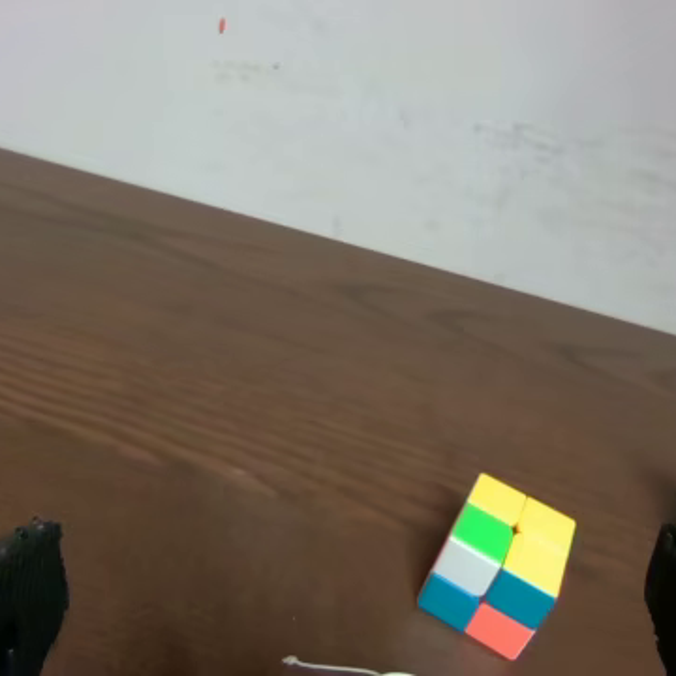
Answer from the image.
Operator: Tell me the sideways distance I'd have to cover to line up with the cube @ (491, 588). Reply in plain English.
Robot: That's 6.2 centimetres to the right.
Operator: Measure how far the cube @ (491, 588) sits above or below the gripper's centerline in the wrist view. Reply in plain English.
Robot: Jog 13.8 centimetres down.
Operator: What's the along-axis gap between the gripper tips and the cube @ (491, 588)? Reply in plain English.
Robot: 11.6 centimetres along the approach axis.
